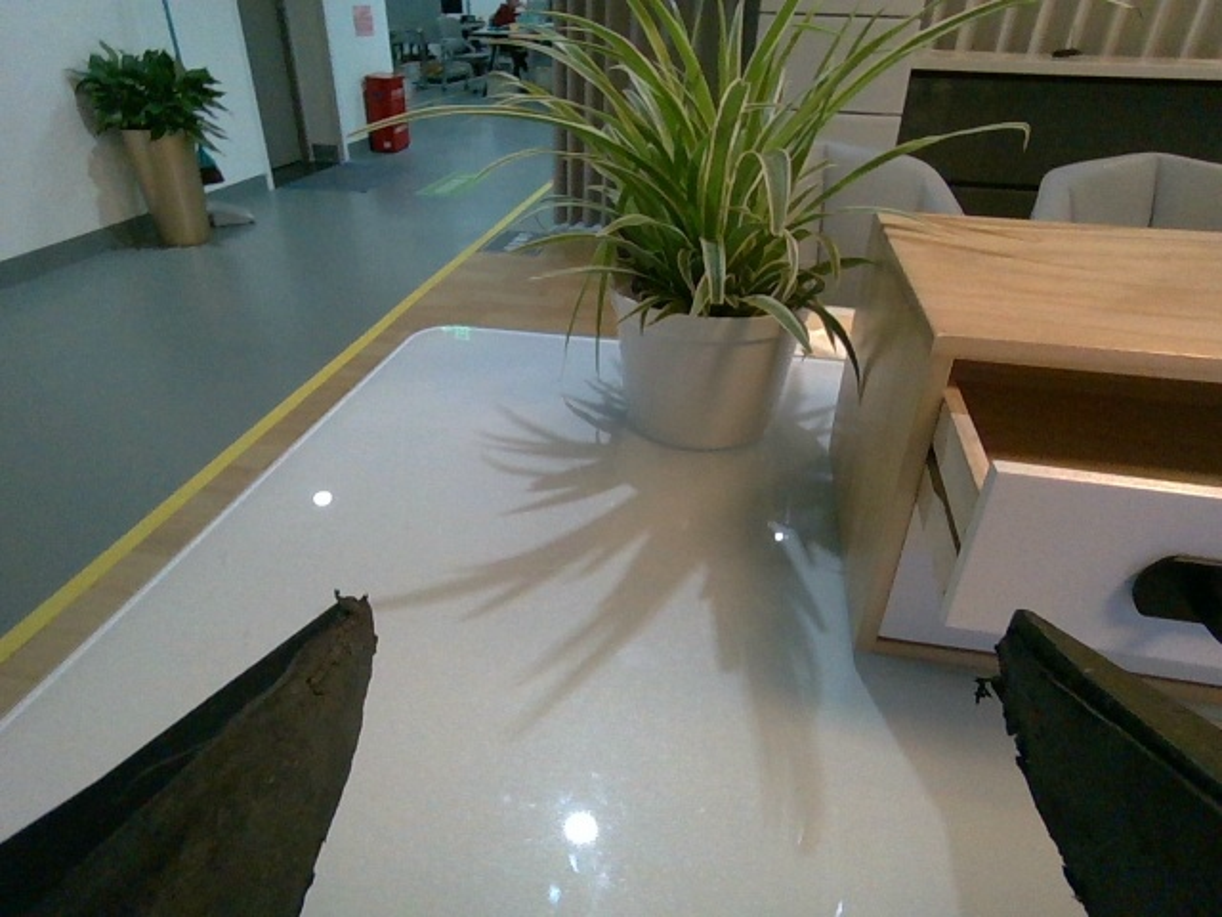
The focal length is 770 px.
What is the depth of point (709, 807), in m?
0.379
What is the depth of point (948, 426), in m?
0.357
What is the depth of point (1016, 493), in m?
0.283
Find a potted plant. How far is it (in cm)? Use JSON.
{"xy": [697, 144], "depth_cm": 55.5}
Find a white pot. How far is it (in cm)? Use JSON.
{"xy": [701, 377], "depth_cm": 63.2}
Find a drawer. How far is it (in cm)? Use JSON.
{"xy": [1066, 478], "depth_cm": 27.7}
